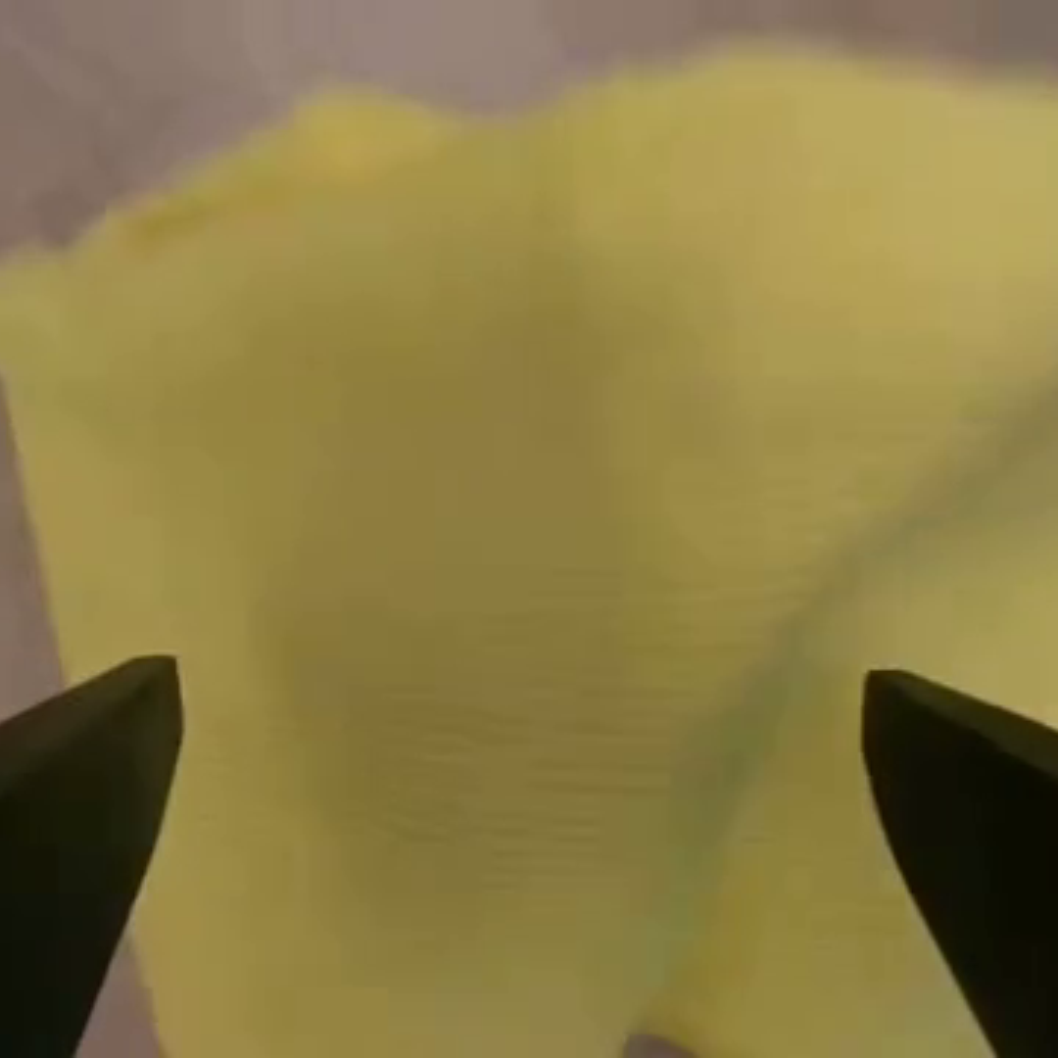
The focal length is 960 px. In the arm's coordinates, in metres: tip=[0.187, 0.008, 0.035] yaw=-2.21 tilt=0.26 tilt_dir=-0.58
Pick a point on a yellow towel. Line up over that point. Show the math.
Yellow towel: pixel (489, 589)
Where the gripper would land: (511, 623)
Offset right in the picture ≈ -0.004 m
Offset up in the picture ≈ 0.005 m
Picture right, in the arm's axes = (cos(yaw), sin(yaw)) = (cos(-2.21), sin(-2.21)) = (-0.597, -0.803)
Picture up, in the arm's axes = (-sin(yaw), cos(yaw)) = (0.803, -0.597)
Move = offset right * picture right + offset up * picture up = -0.004 * (-0.597, -0.803) + 0.005 * (0.803, -0.597) = (0.006, 0.000) m
New position = tip + move = (0.187, 0.008) + (0.006, 0.000) = (0.193, 0.008) m
Distance to move = sqrt(0.006^2 + 0.000^2) = 0.006 m
Lined up to begin with (within 0.02 m)? 0.006 < 0.02, so yes
